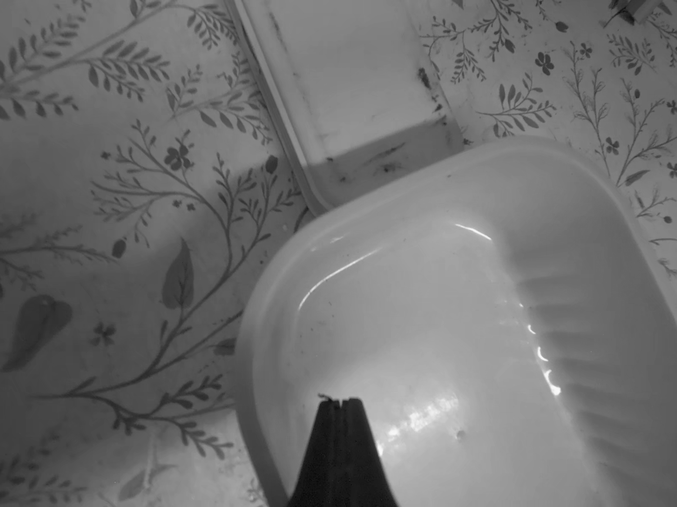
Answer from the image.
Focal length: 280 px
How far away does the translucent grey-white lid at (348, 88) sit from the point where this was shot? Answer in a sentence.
It's 140 mm away.
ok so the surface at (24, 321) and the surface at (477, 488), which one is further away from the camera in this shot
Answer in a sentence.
I think the surface at (477, 488).
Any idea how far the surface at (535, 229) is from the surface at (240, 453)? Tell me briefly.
approx 179 mm
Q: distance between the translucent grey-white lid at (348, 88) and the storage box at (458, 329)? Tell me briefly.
Around 132 mm.
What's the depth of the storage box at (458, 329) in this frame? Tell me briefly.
Roughly 158 mm from the viewpoint.
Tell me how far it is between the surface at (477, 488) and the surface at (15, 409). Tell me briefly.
220 mm or so.
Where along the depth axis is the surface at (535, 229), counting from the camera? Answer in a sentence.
Its depth is about 146 mm.
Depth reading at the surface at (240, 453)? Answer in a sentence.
The camera is 136 mm from the surface at (240, 453).
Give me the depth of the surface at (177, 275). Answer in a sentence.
I'd say 140 mm.
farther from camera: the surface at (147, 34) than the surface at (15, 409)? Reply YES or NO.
YES
